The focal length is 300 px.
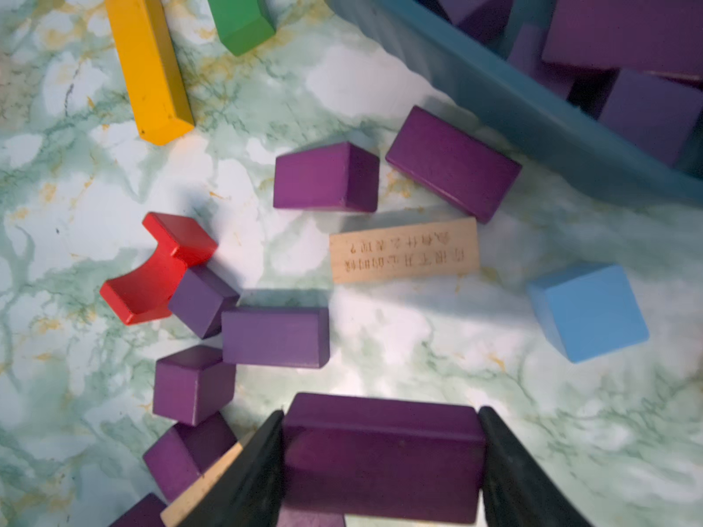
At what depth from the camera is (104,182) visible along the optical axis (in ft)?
0.720

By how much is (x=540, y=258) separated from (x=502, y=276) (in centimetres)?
2.0

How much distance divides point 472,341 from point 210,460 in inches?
6.26

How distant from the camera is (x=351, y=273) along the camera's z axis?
156mm

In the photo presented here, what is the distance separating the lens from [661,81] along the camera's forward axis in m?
0.101

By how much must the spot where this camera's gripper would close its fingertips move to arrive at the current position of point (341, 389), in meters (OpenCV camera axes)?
(-0.013, 0.020, 0.078)

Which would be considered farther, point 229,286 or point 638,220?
point 229,286

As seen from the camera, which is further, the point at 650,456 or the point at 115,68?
the point at 115,68

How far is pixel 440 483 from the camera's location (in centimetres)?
7.0

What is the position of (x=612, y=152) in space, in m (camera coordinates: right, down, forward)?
(0.075, -0.030, 0.079)

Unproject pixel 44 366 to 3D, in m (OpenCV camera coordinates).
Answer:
(-0.228, 0.071, 0.239)

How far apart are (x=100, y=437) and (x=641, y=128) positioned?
13.88 inches

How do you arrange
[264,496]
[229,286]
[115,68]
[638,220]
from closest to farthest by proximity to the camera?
[264,496] → [638,220] → [229,286] → [115,68]

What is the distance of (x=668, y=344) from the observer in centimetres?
12.8

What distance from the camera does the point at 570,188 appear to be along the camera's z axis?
138mm

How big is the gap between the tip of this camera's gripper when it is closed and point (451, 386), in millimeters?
77

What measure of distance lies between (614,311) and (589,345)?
1.6 cm

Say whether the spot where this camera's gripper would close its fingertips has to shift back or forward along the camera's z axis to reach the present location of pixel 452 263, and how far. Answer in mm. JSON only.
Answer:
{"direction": "forward", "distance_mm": 46}

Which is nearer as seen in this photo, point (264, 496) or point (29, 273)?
point (264, 496)

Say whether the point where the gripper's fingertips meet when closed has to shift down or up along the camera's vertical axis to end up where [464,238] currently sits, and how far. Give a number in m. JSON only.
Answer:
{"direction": "up", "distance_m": 0.060}

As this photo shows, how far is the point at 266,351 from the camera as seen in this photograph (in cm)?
17.0

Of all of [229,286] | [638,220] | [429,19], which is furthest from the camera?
[229,286]

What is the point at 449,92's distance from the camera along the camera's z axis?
0.138m

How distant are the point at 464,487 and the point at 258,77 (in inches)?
8.34

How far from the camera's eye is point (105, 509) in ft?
0.739

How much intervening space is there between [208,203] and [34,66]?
18.1 cm

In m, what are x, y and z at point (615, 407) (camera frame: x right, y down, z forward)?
(0.128, 0.065, 0.135)
